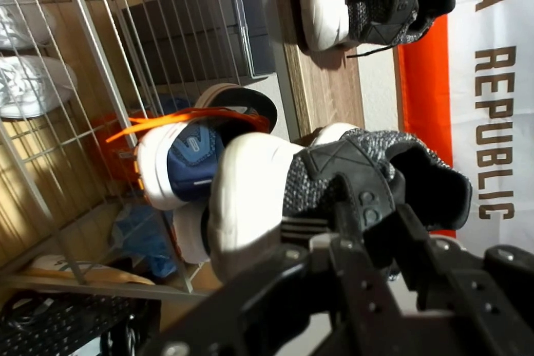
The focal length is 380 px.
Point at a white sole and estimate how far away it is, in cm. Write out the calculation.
Pixel: (326, 19)
Opposite edges: (302, 25), (348, 25)
Span in pixels = 348 - 302 = 46 px
Actual span ≈ 3.7 cm
Depth = focal length × actual span / span in pixels = 380 × 3.7 / 46 = 30.6 cm
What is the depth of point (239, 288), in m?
0.103
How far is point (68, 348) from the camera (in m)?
0.776
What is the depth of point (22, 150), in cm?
72.5
